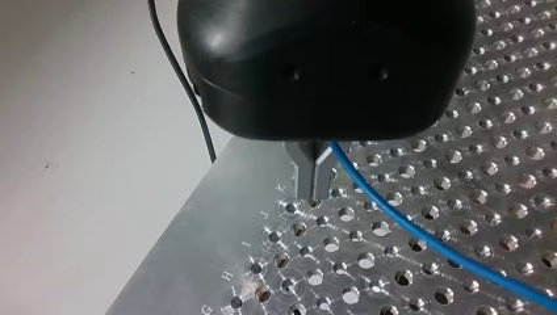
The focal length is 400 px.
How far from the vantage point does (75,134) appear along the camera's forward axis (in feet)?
3.991

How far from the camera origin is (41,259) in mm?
1014

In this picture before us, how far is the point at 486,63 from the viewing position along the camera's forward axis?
0.269 metres

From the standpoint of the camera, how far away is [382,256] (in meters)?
0.211

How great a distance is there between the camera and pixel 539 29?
27.6cm

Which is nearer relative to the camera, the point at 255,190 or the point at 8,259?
the point at 255,190

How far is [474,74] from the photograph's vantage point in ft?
0.866

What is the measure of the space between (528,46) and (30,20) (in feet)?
5.990

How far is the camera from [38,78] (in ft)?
4.540

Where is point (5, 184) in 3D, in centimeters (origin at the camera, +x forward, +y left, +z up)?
(115.8, 80.2, -4.2)

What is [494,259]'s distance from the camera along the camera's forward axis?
202mm

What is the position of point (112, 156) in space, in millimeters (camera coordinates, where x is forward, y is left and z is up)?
(1149, 490, 38)

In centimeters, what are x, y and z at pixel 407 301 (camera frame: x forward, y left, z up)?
(19.8, -6.2, -6.5)

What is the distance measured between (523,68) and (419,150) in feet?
0.310

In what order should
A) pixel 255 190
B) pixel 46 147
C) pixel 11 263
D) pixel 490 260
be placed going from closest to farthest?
pixel 490 260, pixel 255 190, pixel 11 263, pixel 46 147

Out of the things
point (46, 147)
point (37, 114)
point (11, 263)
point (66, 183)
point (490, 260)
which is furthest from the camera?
point (37, 114)

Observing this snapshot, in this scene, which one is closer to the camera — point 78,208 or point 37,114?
point 78,208

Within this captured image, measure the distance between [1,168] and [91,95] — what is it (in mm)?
340

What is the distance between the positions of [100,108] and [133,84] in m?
0.126

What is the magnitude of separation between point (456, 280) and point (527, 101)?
126 millimetres

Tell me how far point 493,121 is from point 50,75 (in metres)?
1.497

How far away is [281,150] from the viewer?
255 mm

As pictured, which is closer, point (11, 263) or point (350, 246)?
point (350, 246)
